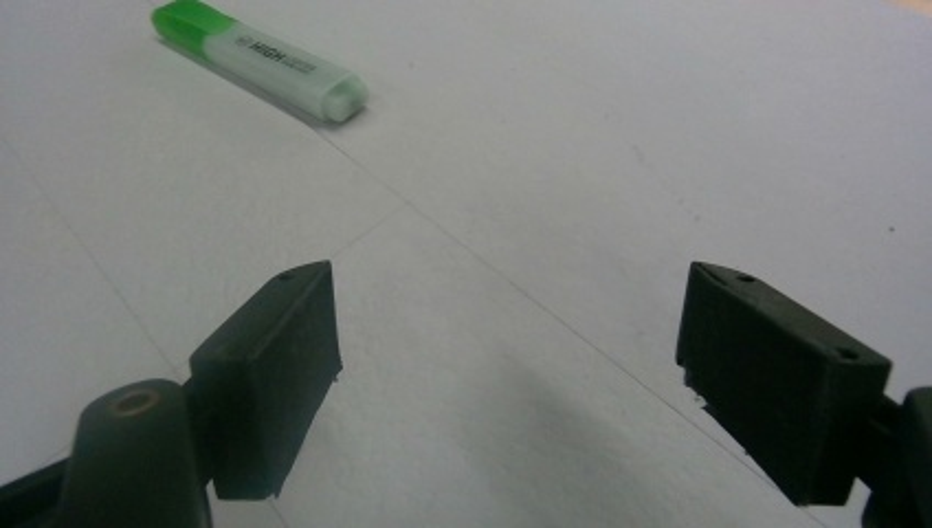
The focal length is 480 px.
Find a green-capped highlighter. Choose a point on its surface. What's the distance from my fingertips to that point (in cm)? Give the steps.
Where the fingertips would meet: at (503, 291), depth: about 11.2 cm
Green-capped highlighter: at (293, 73), depth: about 19.8 cm
Forward = object depth - fingertip depth = 19.8 - 11.2 = 8.6 cm
Right of the fingertips: about -8.0 cm
Down from the fingertips: about -8.5 cm
Straight-line distance = sqrt(forward^2 + right^2 + down^2) = sqrt(8.6^2 + (-8.0)^2 + (-8.5)^2) = 14.5 cm
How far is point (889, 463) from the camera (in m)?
0.064
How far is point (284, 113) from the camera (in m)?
0.205
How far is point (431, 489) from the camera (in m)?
0.124
